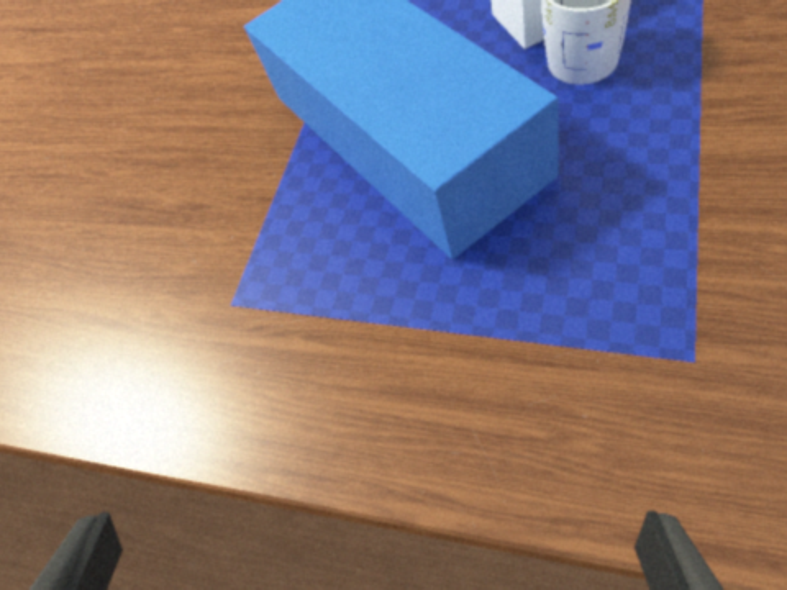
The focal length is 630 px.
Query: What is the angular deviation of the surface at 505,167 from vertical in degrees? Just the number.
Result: 0
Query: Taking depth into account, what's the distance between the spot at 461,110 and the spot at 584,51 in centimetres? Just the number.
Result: 11.9
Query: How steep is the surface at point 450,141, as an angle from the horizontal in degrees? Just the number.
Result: 0
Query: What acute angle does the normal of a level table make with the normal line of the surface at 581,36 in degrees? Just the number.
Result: 87
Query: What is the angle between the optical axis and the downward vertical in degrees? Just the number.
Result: 33
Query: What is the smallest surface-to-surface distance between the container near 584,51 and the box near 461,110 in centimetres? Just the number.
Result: 6.0
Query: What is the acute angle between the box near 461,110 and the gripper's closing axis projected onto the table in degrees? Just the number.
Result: 53
